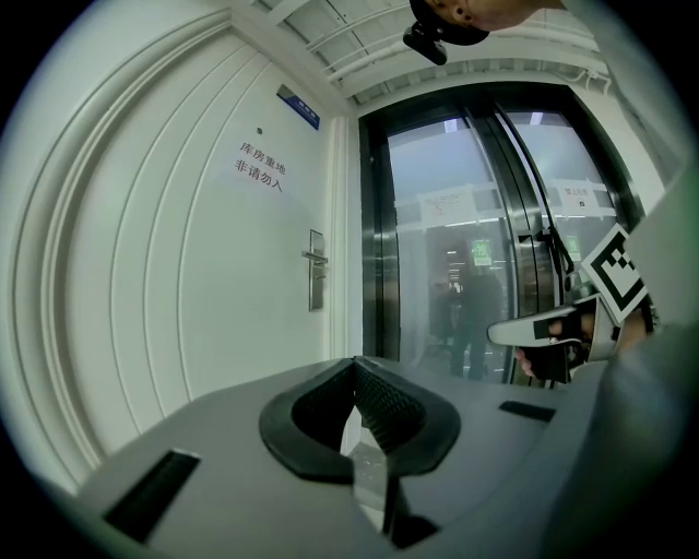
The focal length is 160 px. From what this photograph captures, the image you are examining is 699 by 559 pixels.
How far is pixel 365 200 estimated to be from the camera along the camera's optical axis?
1013 millimetres

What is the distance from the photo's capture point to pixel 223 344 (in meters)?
0.356

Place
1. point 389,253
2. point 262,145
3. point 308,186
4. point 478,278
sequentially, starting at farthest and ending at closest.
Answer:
point 389,253, point 478,278, point 308,186, point 262,145

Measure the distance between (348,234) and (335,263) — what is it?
199 millimetres

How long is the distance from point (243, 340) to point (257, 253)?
0.848ft

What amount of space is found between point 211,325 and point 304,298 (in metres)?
0.332

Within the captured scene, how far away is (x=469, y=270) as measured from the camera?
0.773 meters

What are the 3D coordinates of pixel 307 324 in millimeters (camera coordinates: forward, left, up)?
(621, 170, -179)

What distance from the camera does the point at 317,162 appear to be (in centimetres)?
68.9

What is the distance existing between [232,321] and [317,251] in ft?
1.364

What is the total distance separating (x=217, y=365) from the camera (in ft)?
1.096

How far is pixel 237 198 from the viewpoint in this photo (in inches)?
15.69

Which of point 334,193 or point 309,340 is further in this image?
point 334,193

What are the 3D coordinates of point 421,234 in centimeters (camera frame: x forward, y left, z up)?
(92.6, -41.9, 27.0)

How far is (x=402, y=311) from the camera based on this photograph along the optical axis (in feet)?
3.134

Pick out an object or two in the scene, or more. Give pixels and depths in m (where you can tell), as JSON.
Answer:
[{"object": "sign", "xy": [263, 170], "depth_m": 0.465}, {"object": "small blue plate", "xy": [298, 106]}]

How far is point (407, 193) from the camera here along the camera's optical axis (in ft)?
3.208

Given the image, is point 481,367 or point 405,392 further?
point 481,367
